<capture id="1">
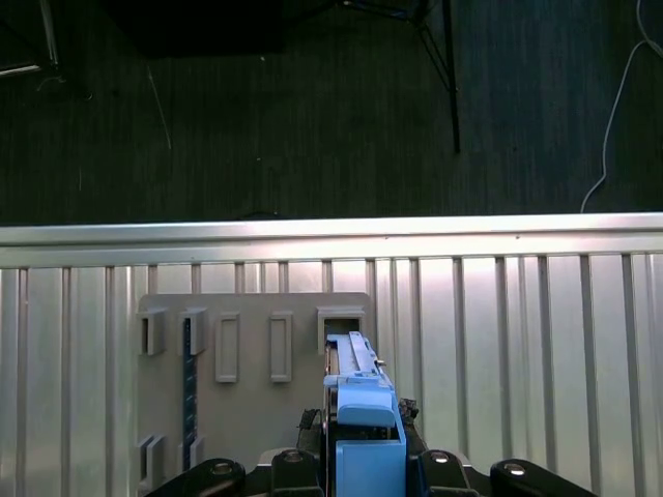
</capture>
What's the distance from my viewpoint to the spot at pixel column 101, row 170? 118 cm
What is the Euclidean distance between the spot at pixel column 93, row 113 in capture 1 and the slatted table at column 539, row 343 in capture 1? 130 cm
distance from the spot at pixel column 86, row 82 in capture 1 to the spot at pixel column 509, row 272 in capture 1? 131 cm
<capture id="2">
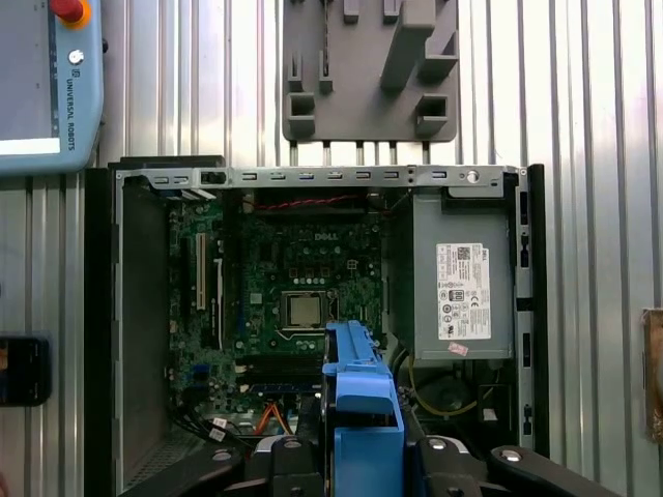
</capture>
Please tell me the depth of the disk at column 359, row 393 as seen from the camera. 12 cm
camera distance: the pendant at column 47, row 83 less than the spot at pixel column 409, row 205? nope
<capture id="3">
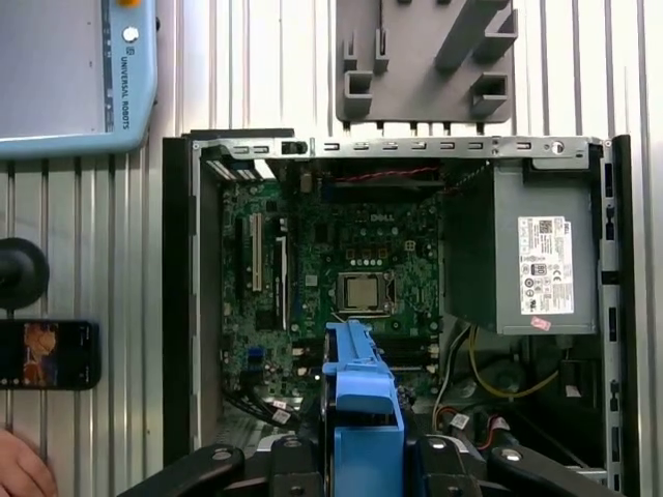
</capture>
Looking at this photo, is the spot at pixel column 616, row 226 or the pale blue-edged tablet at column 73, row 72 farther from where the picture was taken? the pale blue-edged tablet at column 73, row 72
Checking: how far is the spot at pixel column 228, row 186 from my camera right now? 46 cm
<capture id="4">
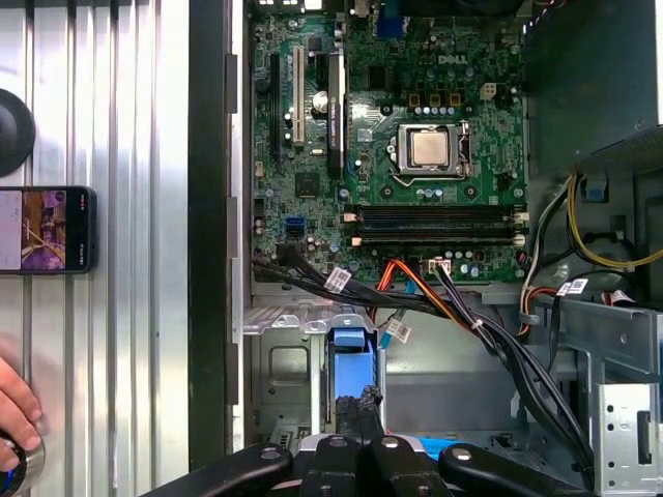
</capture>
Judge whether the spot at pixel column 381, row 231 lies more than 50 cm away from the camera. nope
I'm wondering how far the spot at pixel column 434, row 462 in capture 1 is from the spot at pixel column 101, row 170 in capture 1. 131 cm
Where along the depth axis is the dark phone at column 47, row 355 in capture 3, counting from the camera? 46 cm
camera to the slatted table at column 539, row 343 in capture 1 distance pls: 37 cm
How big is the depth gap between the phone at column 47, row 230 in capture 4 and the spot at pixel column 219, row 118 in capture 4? 16 cm
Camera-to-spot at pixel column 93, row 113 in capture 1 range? 119 cm
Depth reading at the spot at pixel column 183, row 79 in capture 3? 48 cm
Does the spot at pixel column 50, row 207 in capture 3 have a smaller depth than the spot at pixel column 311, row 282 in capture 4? nope
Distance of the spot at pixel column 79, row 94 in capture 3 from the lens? 45 cm
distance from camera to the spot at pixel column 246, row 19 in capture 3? 48 cm
